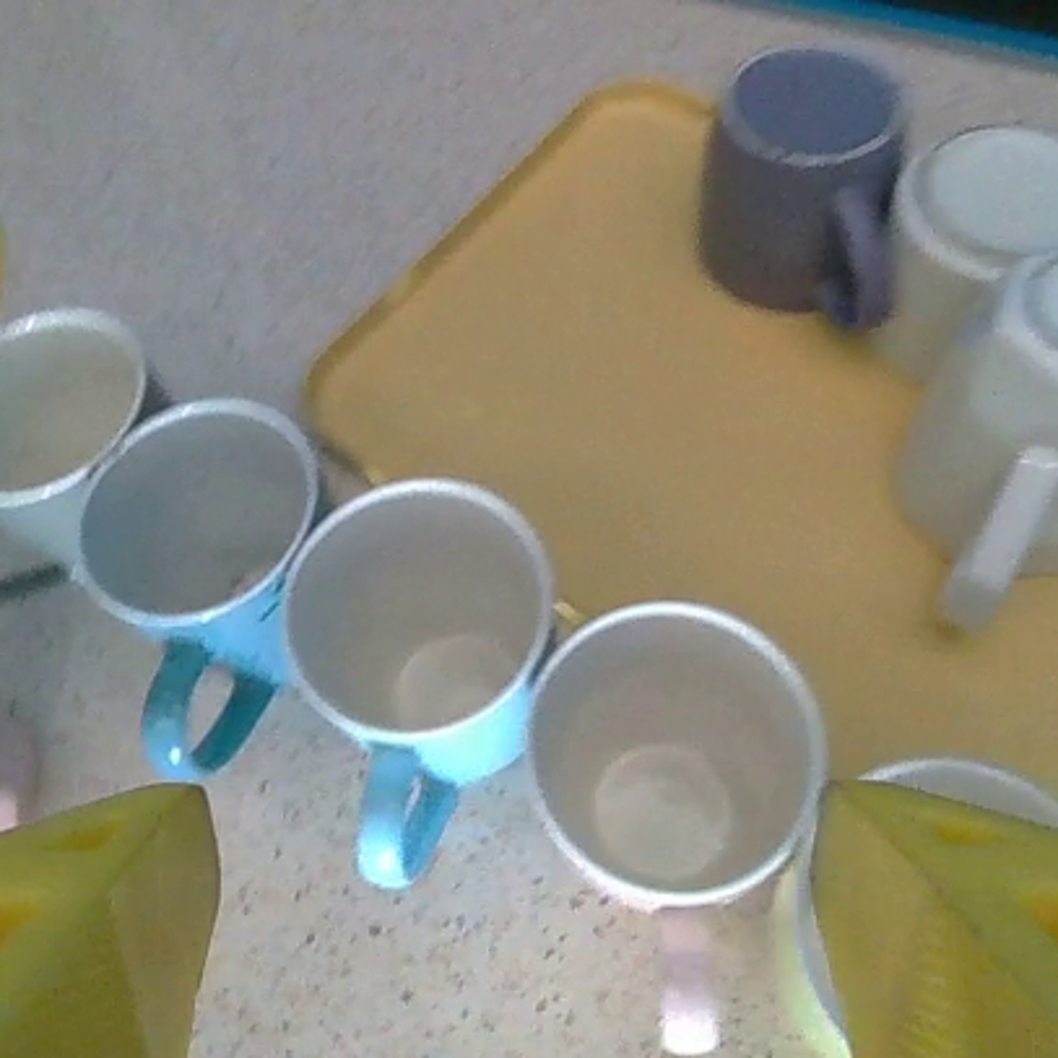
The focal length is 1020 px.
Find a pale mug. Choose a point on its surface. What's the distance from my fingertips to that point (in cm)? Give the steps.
Where the fingertips would meet: at (512, 835), depth: about 9.3 cm
Pale mug: at (677, 731), depth: about 36.2 cm
Ahead = object depth - fingertip depth = 36.2 - 9.3 = 26.9 cm
Right of the fingertips: about 6.2 cm
Down from the fingertips: about 6.3 cm
Distance = sqrt(ahead^2 + right^2 + down^2) = sqrt(26.9^2 + 6.2^2 + 6.3^2) = 28.3 cm
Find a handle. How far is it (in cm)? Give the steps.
Pixel: (404, 804)
Edges: (392, 887), (418, 759)
Size in the image = sqrt((418 - 392)^2 + (887 - 759)^2) = 131 px
True size: about 3.6 cm
Distance = focal length * true size / size in the image = 1020 * 3.6 / 131 = 28.0 cm
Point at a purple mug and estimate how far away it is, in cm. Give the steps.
Pixel: (809, 128)
Edges: (791, 311), (812, 47)
Size in the image = sqrt((812 - 791)^2 + (311 - 47)^2) = 265 px
True size: about 11.1 cm
Distance = focal length * true size / size in the image = 1020 * 11.1 / 265 = 42.7 cm
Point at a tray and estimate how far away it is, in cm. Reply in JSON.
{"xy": [692, 445], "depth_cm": 43.6}
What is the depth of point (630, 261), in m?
0.492
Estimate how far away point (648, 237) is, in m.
0.498
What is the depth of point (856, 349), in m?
0.451
